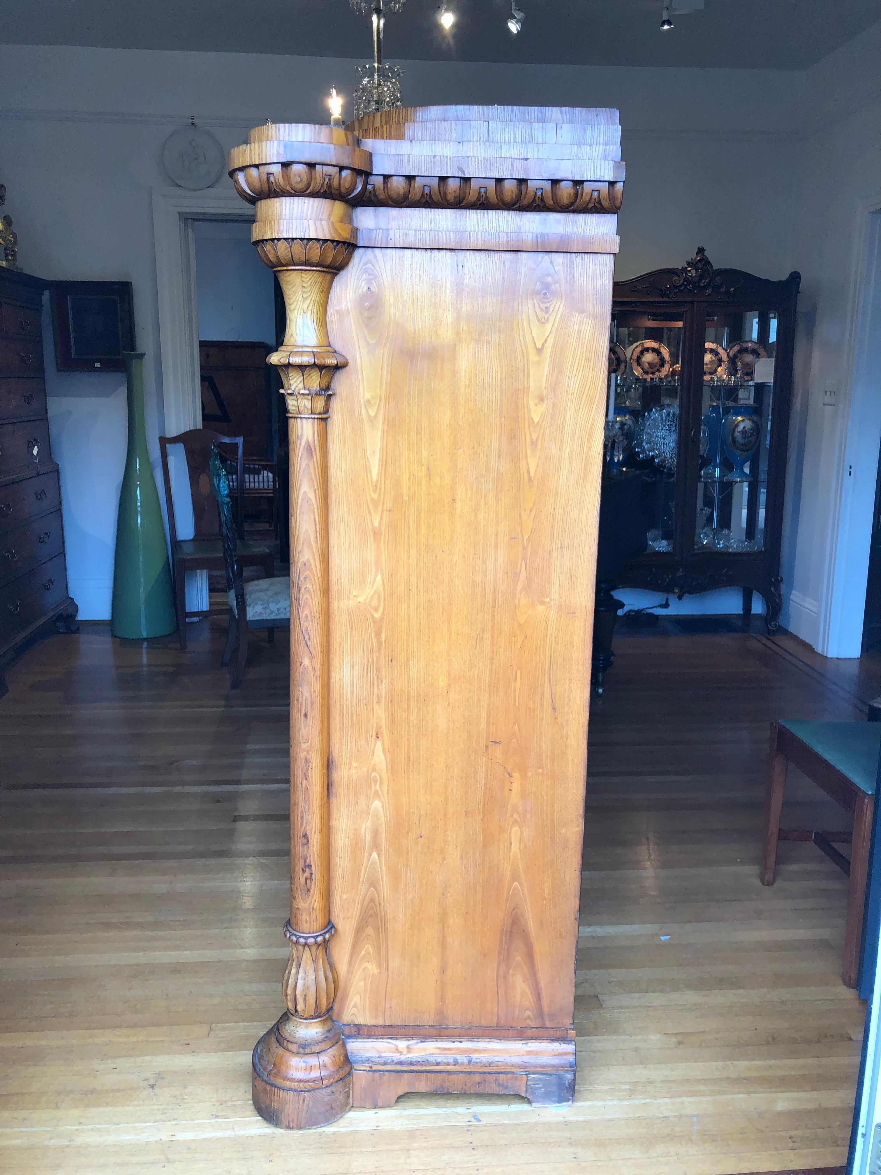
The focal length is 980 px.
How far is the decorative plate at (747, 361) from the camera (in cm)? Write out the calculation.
Endpoints: (727, 355), (767, 355)
Actual size ≈ 21.8 cm
Size in the image = 767 − 727 = 40 px
Depth = focal length × actual size ÷ size in the image = 980 × 21.8 ÷ 40 = 534.1 cm
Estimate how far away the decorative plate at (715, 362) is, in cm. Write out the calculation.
Endpoints: (707, 341), (707, 378)
Actual size ≈ 20.4 cm
Size in the image = 378 − 341 = 37 px
Depth = focal length × actual size ÷ size in the image = 980 × 20.4 ÷ 37 = 540.3 cm
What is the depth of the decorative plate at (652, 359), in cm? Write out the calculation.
Endpoints: (648, 339), (648, 380)
Actual size ≈ 22.6 cm
Size in the image = 380 − 339 = 41 px
Depth = focal length × actual size ÷ size in the image = 980 × 22.6 ÷ 41 = 540.2 cm
